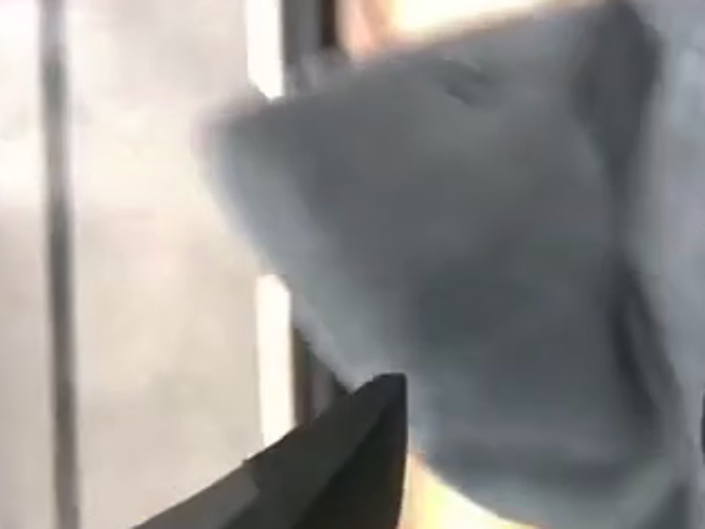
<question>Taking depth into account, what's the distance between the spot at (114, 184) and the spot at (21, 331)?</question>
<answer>Roughly 45 centimetres.</answer>
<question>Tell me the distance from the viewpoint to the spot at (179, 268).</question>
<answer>Somewhere near 157 centimetres.</answer>
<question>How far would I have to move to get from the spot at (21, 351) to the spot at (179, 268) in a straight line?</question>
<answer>53 centimetres or so.</answer>
